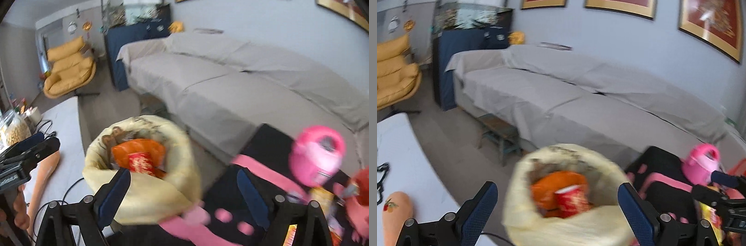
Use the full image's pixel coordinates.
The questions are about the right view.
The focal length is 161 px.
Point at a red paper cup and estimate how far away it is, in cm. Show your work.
Pixel: (570, 200)
Endpoints: (558, 205), (587, 195)
Apparent span = √((587 − 558)² + (205 − 195)²) = 31 px
Actual span ≈ 5.9 cm
Distance from the camera = focal length × actual span ÷ apparent span = 161 × 5.9 ÷ 31 = 30.6 cm
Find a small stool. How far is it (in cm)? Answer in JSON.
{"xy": [499, 134], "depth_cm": 90.0}
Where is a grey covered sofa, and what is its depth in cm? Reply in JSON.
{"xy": [583, 92], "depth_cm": 114.9}
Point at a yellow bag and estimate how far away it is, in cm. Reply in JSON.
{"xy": [564, 225], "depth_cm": 18.9}
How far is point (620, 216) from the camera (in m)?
0.218
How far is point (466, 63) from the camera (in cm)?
122.8
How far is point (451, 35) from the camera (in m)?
1.107
